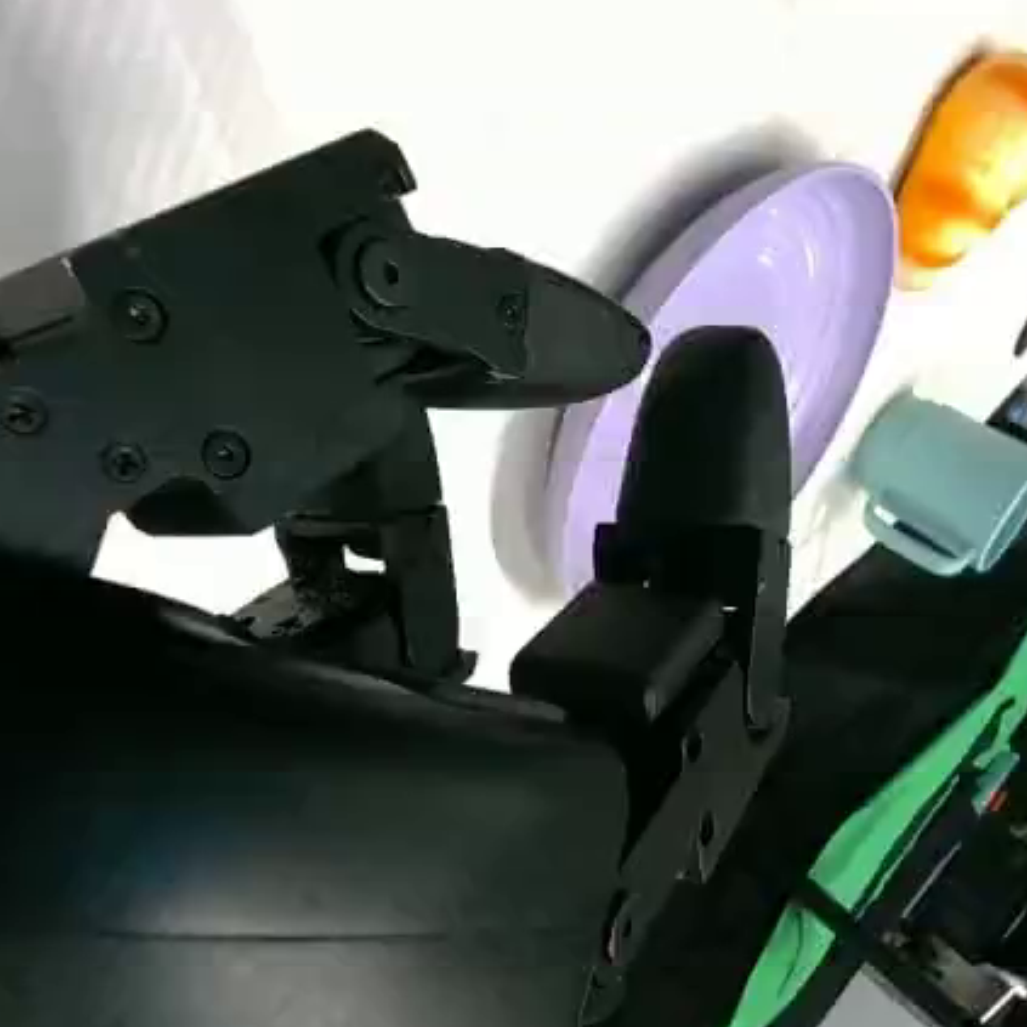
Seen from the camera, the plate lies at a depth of 353 mm.
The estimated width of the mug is 109 mm.
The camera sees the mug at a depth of 539 mm.
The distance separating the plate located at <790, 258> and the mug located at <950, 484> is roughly 232 mm.
